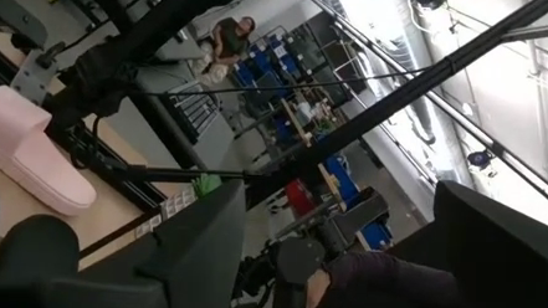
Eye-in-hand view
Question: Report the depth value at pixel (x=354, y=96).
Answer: 476.1 centimeters

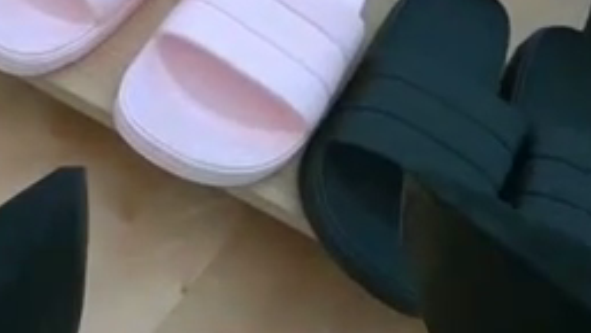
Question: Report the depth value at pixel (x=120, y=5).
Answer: 37.6 centimeters

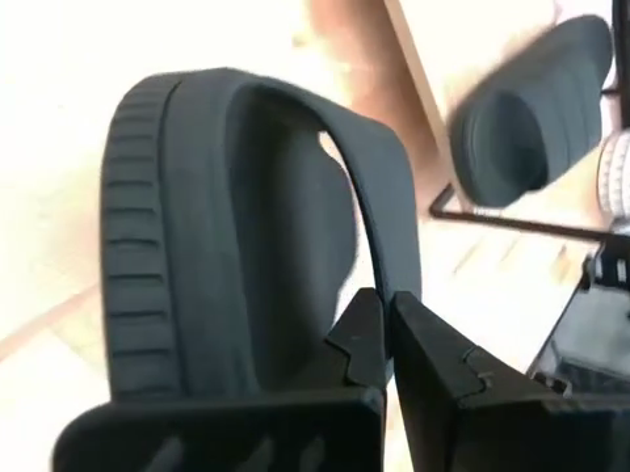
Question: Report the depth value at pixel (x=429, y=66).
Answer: 27.6 centimeters

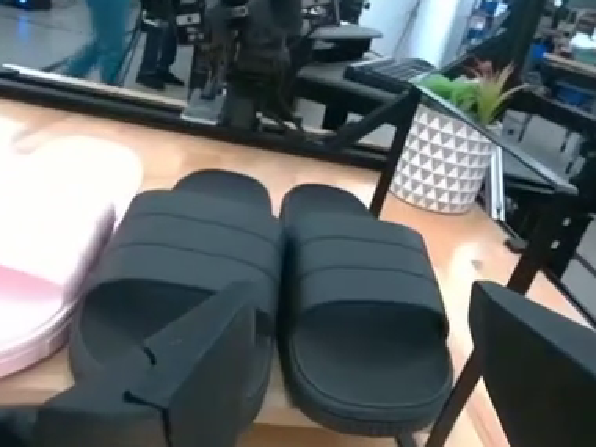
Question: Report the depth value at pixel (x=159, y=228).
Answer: 28.8 centimeters

